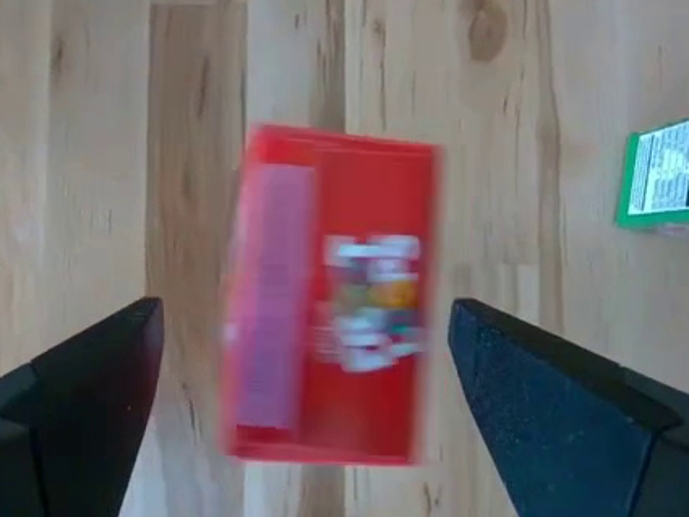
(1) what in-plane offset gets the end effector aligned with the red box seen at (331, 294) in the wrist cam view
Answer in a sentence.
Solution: That's 0.003 m right and 0.006 m up.
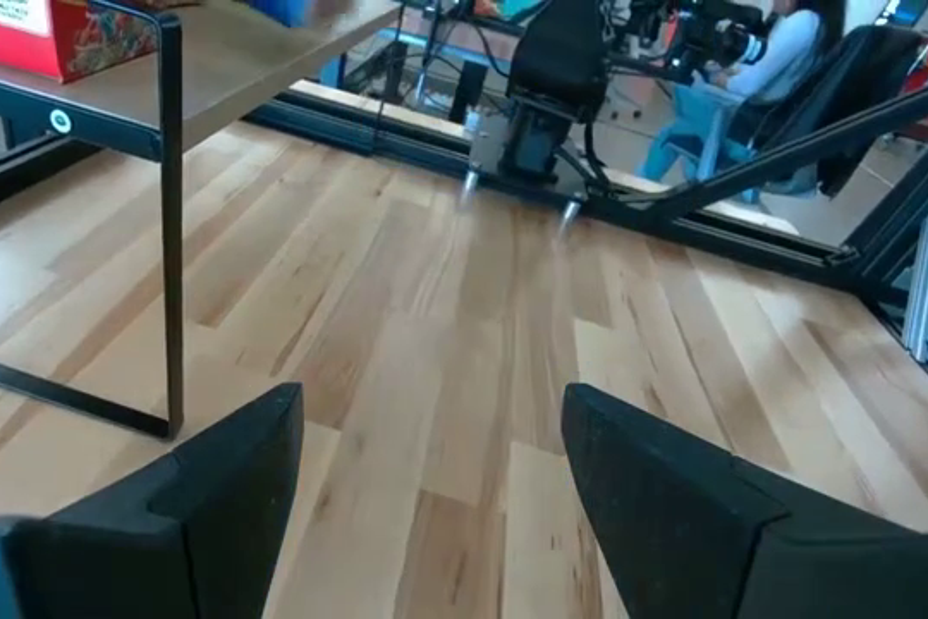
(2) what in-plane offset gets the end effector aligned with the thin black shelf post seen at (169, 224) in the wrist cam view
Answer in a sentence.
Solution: That's 0.088 m left and 0.019 m up.
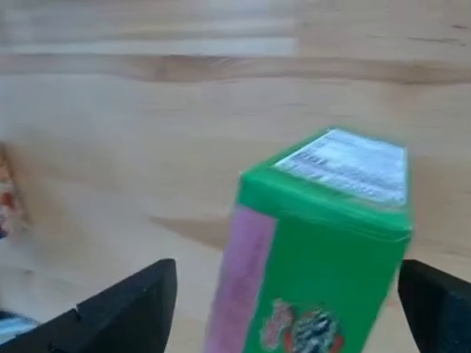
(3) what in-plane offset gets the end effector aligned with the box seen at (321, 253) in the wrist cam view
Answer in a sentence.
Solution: That's 0.007 m right and 0.013 m up.
